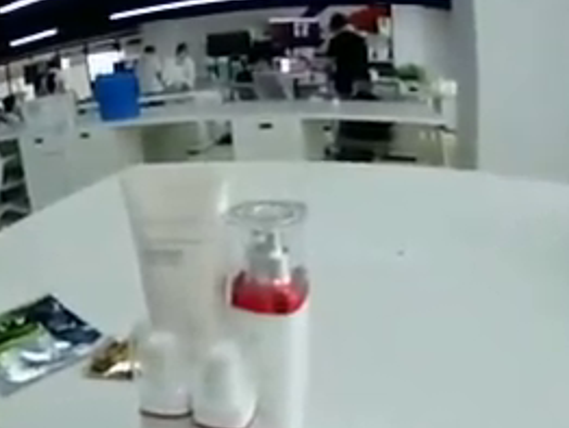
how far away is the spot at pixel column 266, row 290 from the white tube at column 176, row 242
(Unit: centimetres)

5.3 cm.

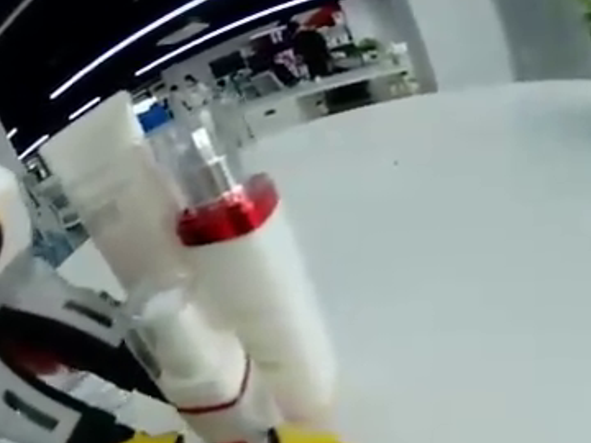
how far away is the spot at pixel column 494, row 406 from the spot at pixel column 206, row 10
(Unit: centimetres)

562.6 cm.

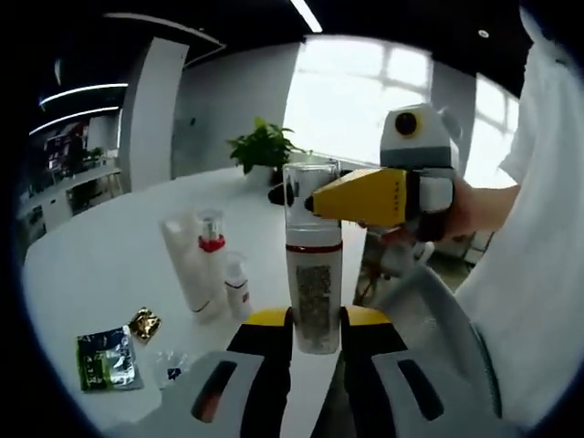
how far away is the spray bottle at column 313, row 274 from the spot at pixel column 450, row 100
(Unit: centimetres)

249.1 cm.

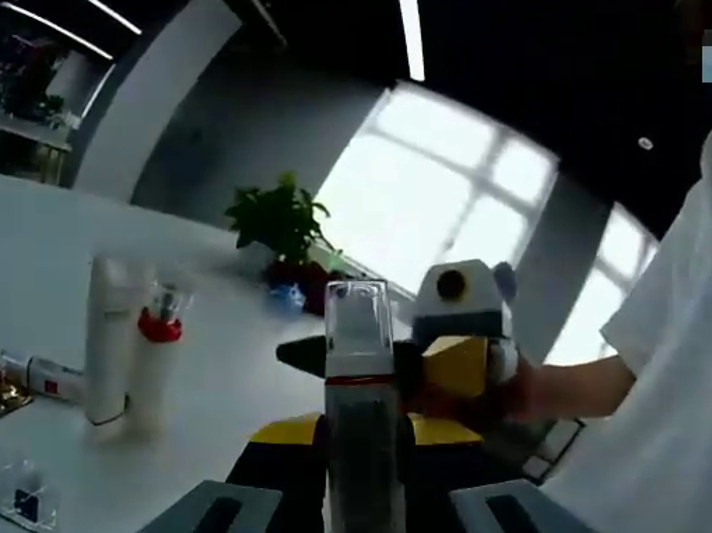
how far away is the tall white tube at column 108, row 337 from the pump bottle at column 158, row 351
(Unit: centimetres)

5.3 cm.

